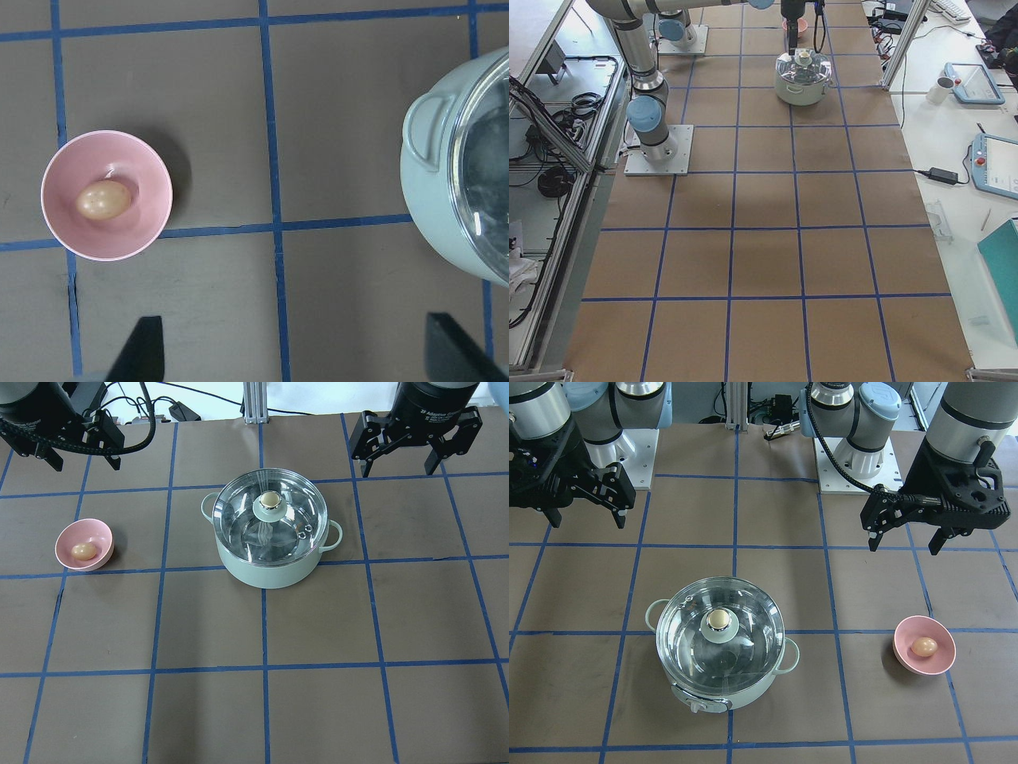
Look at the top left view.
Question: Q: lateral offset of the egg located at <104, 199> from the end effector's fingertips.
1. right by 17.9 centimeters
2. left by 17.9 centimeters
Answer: 2. left by 17.9 centimeters

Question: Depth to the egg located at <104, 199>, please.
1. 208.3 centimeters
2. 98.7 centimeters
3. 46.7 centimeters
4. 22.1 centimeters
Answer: 3. 46.7 centimeters

